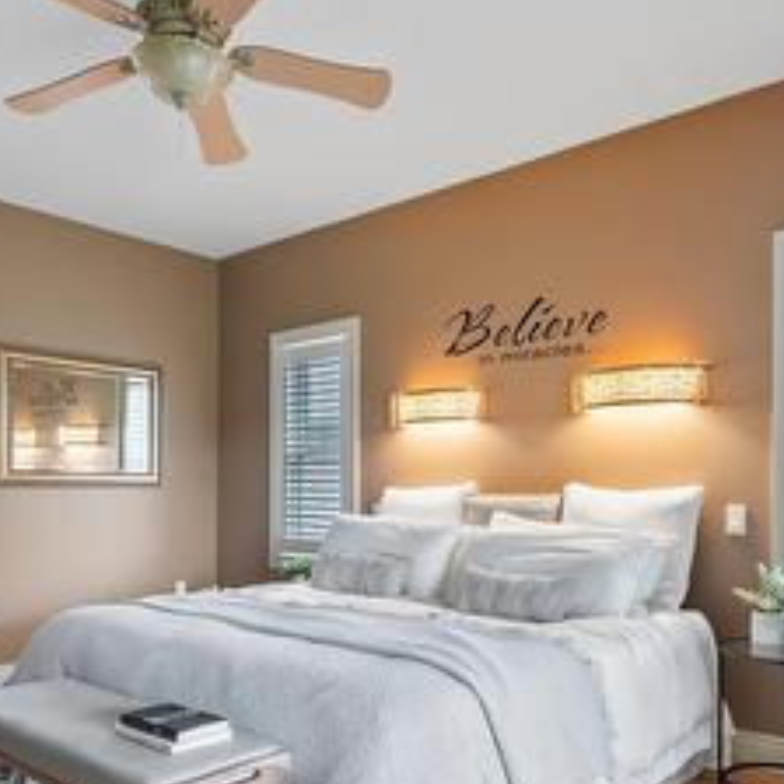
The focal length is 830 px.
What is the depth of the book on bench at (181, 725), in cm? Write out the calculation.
Endpoints: (117, 717), (230, 739)
Actual size ~ 29.5 cm
Size in the image = sqrt((230 - 117)**2 + (739 - 717)**2) = 115 px
Distance = focal length * actual size / size in the image = 830 * 29.5 / 115 = 212.9 cm
